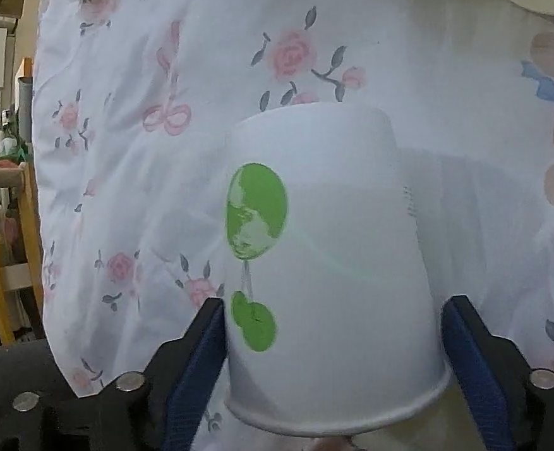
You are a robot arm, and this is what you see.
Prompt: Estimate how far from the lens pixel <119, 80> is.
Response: 22.7 cm

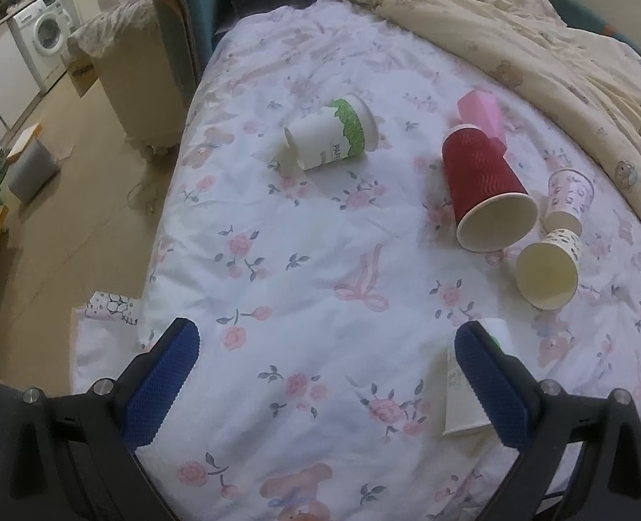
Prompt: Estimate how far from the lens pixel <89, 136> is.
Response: 104.5 cm

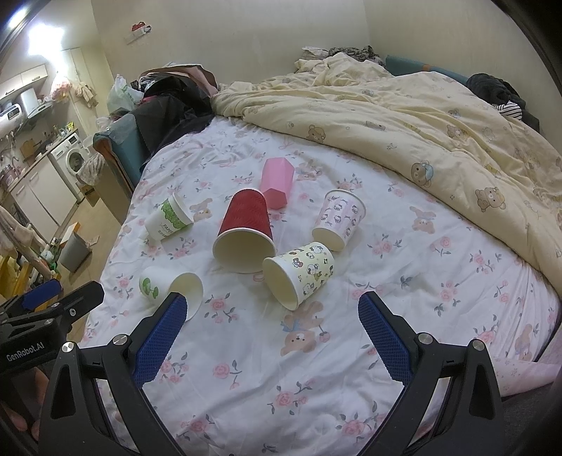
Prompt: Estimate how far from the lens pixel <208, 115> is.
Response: 92.6 cm

